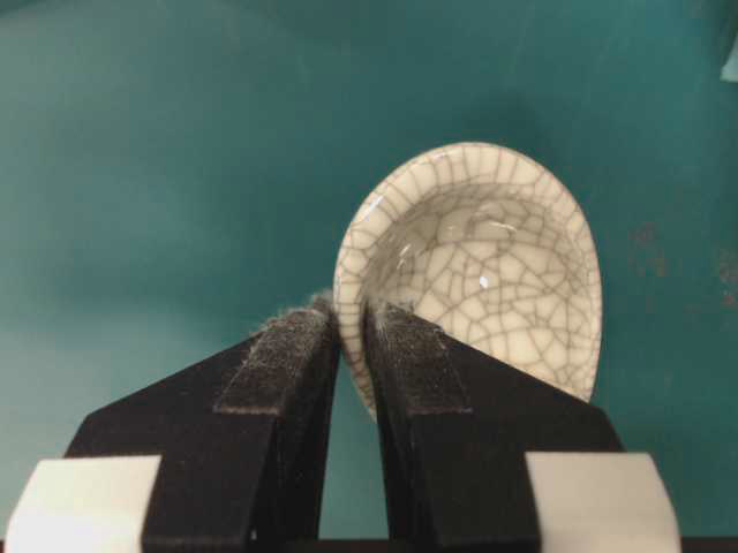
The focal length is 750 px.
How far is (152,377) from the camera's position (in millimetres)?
181

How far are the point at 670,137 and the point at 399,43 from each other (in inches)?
3.09

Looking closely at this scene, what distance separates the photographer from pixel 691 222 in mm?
206

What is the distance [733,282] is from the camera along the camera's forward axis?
21.3cm

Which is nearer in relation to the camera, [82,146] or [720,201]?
[82,146]

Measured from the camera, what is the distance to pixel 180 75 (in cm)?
16.9

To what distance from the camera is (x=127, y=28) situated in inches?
6.49

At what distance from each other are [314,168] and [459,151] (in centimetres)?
3.8

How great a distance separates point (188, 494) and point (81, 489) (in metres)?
0.011

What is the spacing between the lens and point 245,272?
0.181 meters

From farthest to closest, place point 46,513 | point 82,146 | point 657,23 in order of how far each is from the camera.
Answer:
1. point 657,23
2. point 82,146
3. point 46,513

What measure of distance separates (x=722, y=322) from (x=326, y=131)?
12.6 cm

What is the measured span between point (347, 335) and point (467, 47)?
7.8 cm

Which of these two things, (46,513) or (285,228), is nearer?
(46,513)

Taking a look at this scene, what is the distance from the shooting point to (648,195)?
20.2cm

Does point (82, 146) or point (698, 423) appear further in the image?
point (698, 423)

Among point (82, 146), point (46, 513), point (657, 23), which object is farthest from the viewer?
point (657, 23)

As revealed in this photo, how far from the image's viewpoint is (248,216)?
7.04 inches

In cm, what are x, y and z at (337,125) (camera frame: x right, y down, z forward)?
(-0.6, -3.9, 17.9)

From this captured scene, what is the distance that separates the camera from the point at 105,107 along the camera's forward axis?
167 millimetres

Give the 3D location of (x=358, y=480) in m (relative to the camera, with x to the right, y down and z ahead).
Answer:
(-0.002, 0.051, 0.199)

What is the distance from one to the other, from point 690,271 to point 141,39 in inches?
6.11

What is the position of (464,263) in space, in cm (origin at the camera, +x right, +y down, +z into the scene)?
(2.4, -0.6, 18.0)
